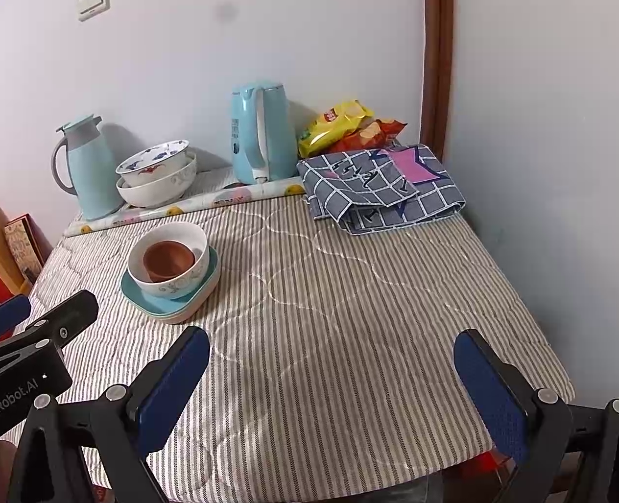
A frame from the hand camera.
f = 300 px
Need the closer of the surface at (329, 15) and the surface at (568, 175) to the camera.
surface at (568, 175)
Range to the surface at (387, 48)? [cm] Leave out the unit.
58.9
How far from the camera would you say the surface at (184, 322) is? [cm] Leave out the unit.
38.1
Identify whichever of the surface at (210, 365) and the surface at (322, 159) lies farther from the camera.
surface at (322, 159)
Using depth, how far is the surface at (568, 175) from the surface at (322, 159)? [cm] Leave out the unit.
43.9
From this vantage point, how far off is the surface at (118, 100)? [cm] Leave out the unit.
56.4
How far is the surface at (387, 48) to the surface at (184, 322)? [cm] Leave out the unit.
71.3
